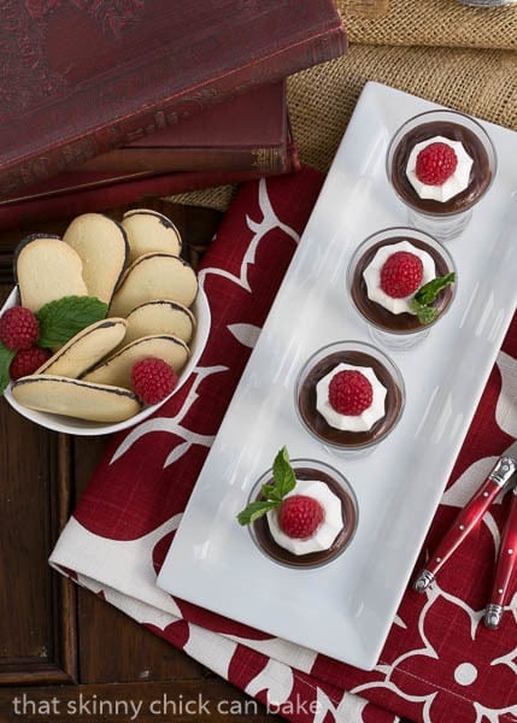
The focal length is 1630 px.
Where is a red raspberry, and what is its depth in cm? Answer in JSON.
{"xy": [152, 380], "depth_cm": 76.8}
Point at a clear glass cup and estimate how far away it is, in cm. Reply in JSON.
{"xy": [463, 200], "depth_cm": 82.9}
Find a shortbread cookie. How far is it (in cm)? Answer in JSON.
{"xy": [76, 398], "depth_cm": 77.3}
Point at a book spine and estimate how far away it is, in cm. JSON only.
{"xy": [189, 160], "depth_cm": 81.6}
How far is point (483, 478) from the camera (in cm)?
81.4
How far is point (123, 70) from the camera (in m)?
0.778
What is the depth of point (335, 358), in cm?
82.1
